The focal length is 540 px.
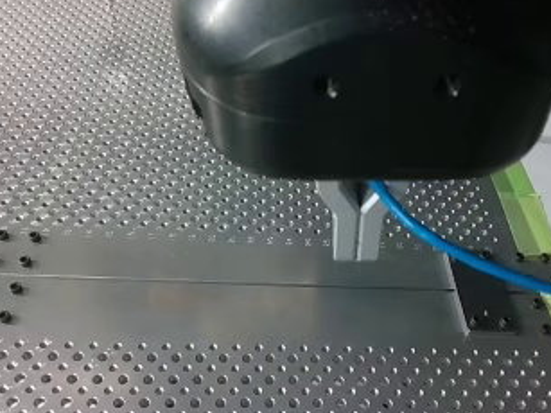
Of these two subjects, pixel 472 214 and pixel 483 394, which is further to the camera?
pixel 472 214

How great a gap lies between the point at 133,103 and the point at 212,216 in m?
0.216

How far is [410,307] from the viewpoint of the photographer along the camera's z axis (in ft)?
1.716

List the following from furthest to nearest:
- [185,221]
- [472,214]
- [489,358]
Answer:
[472,214]
[185,221]
[489,358]

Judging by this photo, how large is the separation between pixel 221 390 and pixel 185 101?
39.7 centimetres

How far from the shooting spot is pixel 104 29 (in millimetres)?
818

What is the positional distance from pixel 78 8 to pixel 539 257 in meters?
0.735

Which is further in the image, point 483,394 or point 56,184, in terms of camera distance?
point 56,184

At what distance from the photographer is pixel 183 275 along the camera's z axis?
531 mm

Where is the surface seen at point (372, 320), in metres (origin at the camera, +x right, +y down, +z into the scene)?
(0.092, 0.108, 0.510)

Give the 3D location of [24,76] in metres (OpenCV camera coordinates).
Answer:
(-0.317, -0.165, 0.725)

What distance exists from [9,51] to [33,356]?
46.8cm

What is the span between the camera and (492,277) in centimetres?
55.1

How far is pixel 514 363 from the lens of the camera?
489mm

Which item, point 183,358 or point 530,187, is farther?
point 530,187

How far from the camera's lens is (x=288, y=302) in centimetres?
51.7

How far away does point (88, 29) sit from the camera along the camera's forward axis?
2.672 feet

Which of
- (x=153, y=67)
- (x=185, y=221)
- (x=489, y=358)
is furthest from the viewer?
(x=153, y=67)

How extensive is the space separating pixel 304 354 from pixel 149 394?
133mm

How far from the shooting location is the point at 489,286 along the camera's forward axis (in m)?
0.542

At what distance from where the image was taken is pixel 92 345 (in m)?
0.478

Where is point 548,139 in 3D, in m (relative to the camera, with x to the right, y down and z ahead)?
(0.372, -0.092, 0.723)

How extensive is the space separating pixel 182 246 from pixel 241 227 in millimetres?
65
